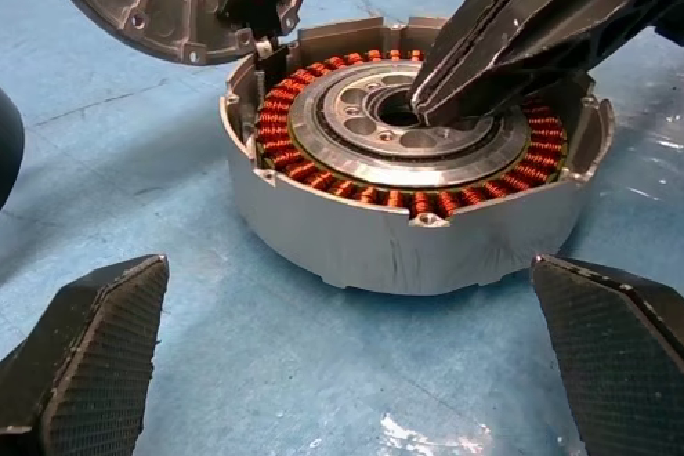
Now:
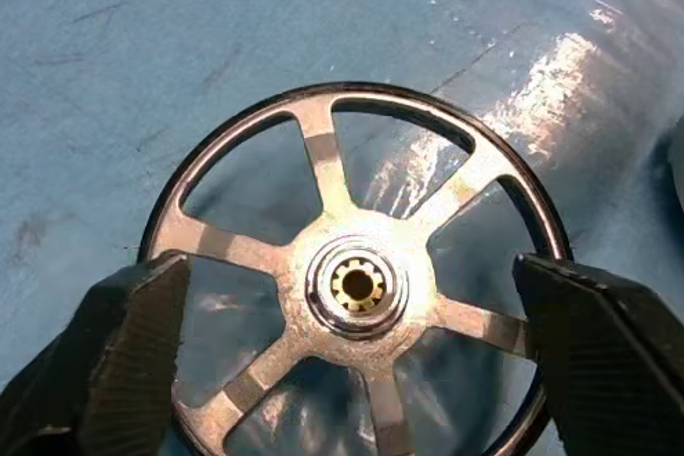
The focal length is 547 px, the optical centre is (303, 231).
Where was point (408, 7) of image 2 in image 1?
[99, 73]
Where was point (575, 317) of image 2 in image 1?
on the gripper
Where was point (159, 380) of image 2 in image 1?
on the gripper
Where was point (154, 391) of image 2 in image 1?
on the gripper
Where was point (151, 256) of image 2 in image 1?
on the gripper
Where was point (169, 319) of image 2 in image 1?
on the gripper
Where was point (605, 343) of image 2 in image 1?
on the gripper
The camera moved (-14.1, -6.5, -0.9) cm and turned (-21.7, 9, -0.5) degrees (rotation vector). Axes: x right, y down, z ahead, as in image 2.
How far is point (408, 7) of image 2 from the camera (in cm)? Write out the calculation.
Same point in image 1: (99, 73)
Lens distortion: small
With the camera's turn undone = (99, 73) rotated by (21.7, -9, 0.5) degrees = (-66, -226)
Disparity in x = -66 - 408 = -474 px
Pixels from centre = -66 - 303 = -369 px
Depth = (focal length * move right - pixels from centre * move ahead) / disparity = (547 * (-14.1) - (-369) * (-0.9)) / (-474) = (-7712.7 - 332.1) / (-474) = -8044.8 / (-474) = 17.0 cm
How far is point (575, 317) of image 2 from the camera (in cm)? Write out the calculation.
Same point in image 1: it moves with the camera, so can't triangulate
Estimated depth: about 8.3 cm
